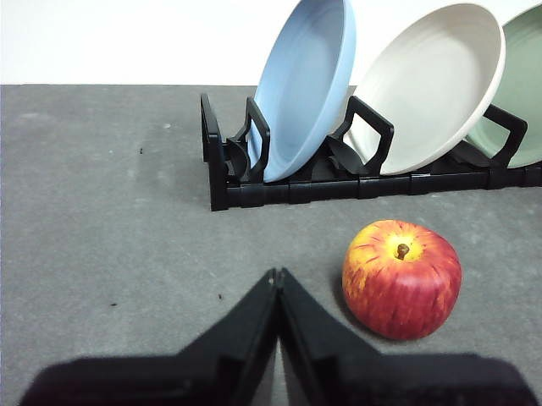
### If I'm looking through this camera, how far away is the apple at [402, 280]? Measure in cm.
22.6

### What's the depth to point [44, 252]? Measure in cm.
30.6

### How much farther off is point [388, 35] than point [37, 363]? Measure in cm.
51.7

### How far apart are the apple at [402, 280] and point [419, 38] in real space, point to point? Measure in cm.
35.6

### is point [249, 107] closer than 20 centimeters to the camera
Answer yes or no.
No.

